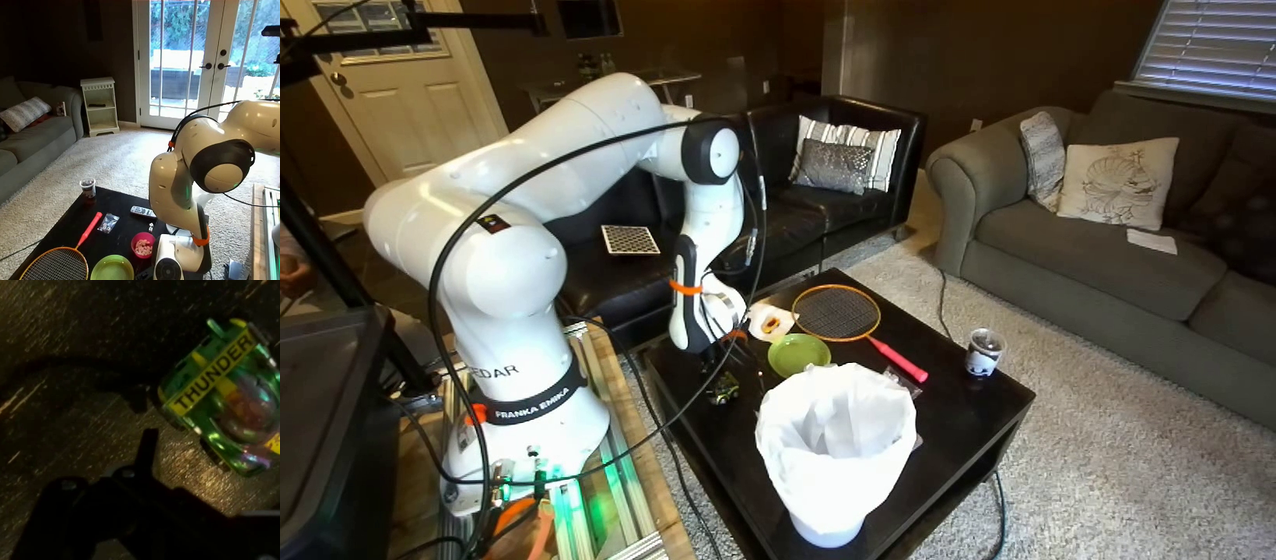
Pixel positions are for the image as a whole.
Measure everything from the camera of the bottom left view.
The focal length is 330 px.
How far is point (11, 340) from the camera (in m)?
0.171
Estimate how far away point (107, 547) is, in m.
0.206
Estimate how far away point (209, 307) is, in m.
0.178
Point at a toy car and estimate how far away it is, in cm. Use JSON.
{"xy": [230, 393], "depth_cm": 14.1}
